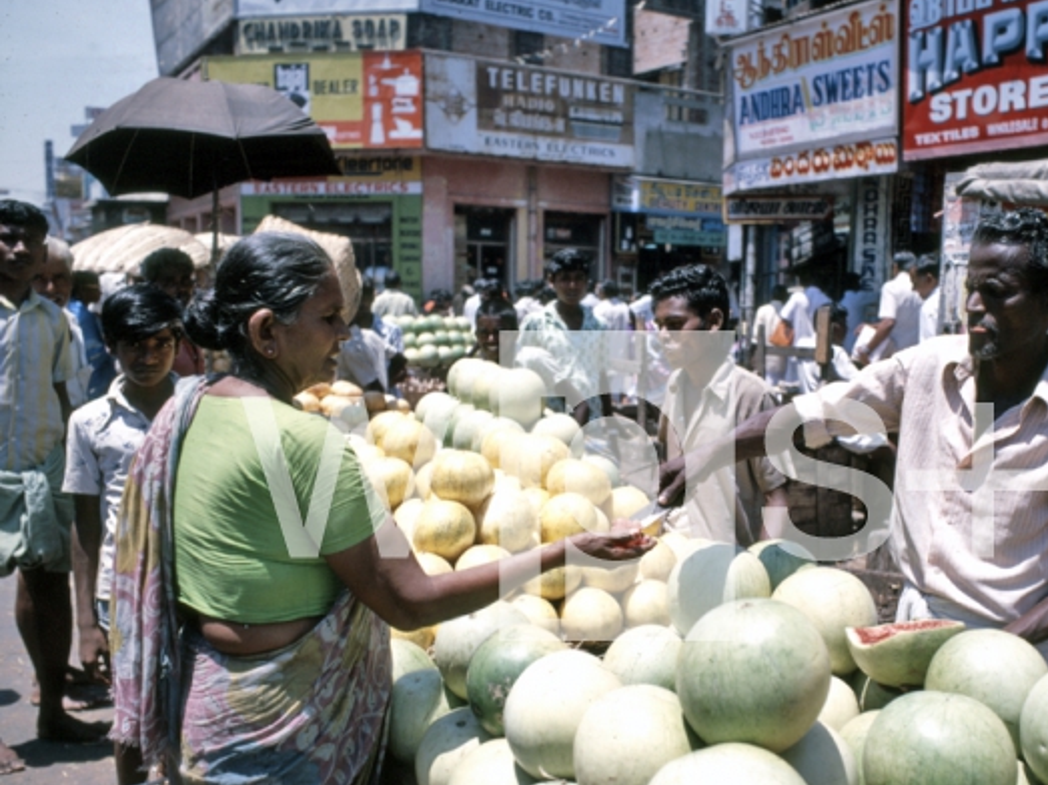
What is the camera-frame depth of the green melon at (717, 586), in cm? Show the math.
Edges: (670, 616), (766, 570)
Physical size parallel to the image plane ≈ 27.1 cm
Size in the image = √((766 - 670)² + (616 - 570)²) = 106 px
Focal length ≈ 980 px
Depth = focal length × physical size / size in the image = 980 × 27.1 / 106 = 250.5 cm
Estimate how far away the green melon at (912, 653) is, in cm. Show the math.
Edges: (846, 637), (964, 627)
Physical size parallel to the image plane ≈ 26.7 cm
Size in the image = √((964 - 846)² + (637 - 627)²) = 118 px
Depth = focal length × physical size / size in the image = 980 × 26.7 / 118 = 221.7 cm
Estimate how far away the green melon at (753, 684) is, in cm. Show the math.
Edges: (676, 676), (831, 675)
Physical size parallel to the image plane ≈ 28.5 cm
Size in the image = √((831 - 676)² + (676 - 675)²) = 155 px
Depth = focal length × physical size / size in the image = 980 × 28.5 / 155 = 180.2 cm
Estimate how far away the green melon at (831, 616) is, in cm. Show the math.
Edges: (782, 580), (854, 670)
Physical size parallel to the image plane ≈ 27.8 cm
Size in the image = √((854 - 782)² + (670 - 580)²) = 115 px
Depth = focal length × physical size / size in the image = 980 × 27.8 / 115 = 236.9 cm
